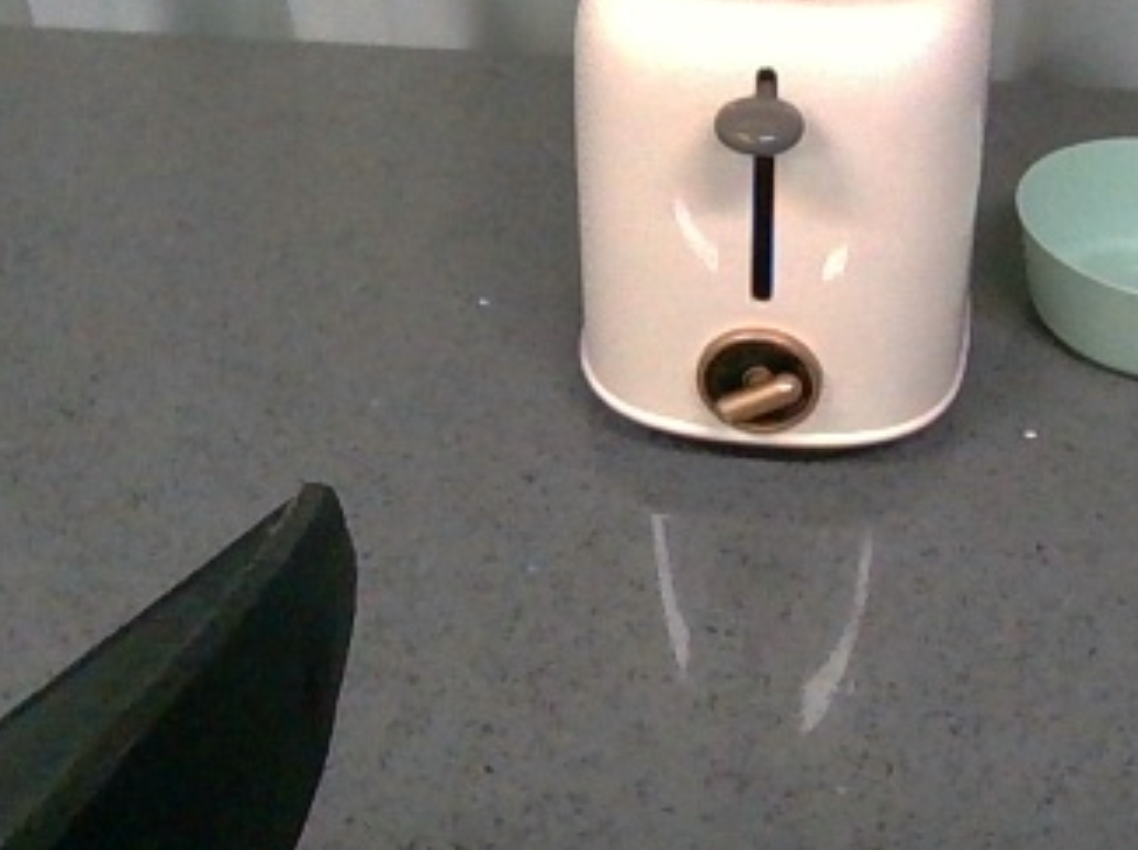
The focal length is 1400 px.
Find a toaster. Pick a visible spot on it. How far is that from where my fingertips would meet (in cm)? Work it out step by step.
Where the fingertips would meet: pixel (894, 545), depth ≈ 10.2 cm
Toaster: pixel (779, 110), depth ≈ 38.1 cm
Forward = object depth − fingertip depth = 38.1 − 10.2 = 27.9 cm
Right of the fingertips ≈ -0.7 cm
Down from the fingertips ≈ -6.0 cm
Distance = √(forward² + right² + down²) = √(27.9² + (-0.7)² + (-6.0)²) = 28.5 cm
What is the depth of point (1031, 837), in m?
0.35
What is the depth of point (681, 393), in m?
0.45
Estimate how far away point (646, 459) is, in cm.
47.3
